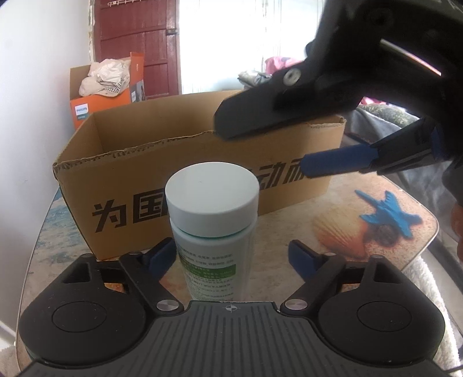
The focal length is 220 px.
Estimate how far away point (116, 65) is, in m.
1.068
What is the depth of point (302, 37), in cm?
178.2
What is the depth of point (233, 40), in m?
1.669
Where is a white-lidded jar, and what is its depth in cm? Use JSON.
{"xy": [213, 199], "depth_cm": 10.1}
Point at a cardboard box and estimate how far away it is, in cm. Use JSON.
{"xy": [113, 170], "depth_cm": 14.7}
